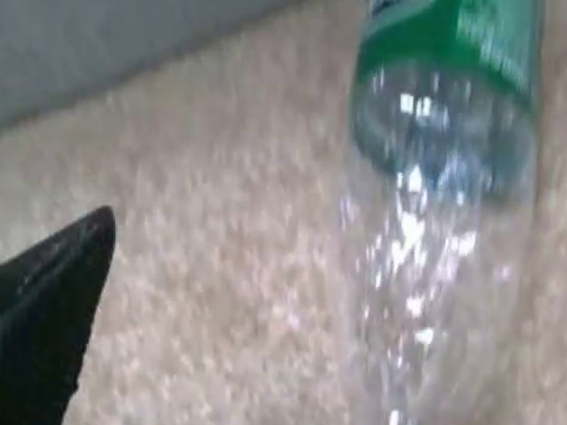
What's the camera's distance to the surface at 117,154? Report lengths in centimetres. The depth is 24 cm.
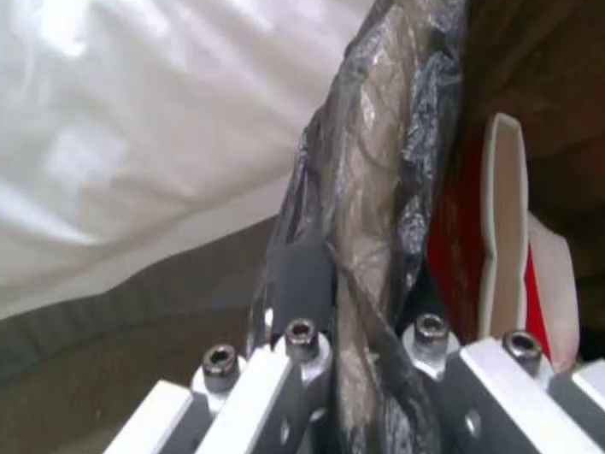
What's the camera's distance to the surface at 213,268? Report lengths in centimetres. The depth is 60 cm.
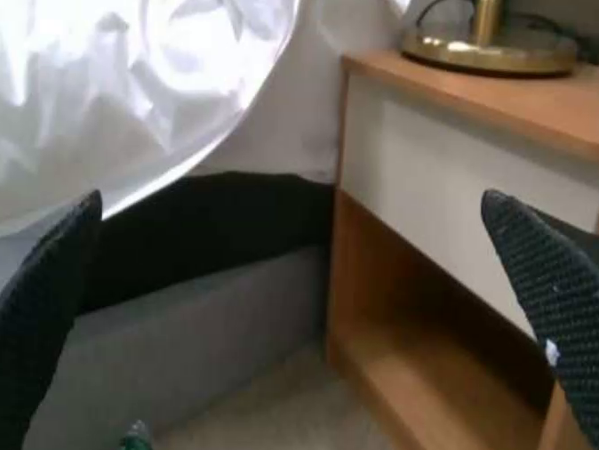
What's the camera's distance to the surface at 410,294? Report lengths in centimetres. The depth is 88 cm.
